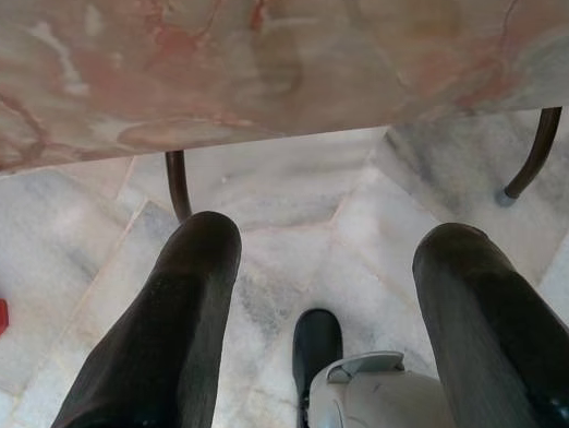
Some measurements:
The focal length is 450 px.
The depth of the floor at (301,206) is sixty-seven centimetres.
The estimated depth of the spot at pixel (190,346) from the camera is six centimetres.
The range from the camera to the spot at pixel (341,276) is sixty-six centimetres.
Comparing how far the spot at pixel (229,227) and the spot at pixel (346,264) are from the camera, the nearer is the spot at pixel (229,227).
The estimated depth of the spot at pixel (546,149) from the camera is fifty-five centimetres.
From the viewpoint of this photo, the spot at pixel (540,135) is fifty-four centimetres away.
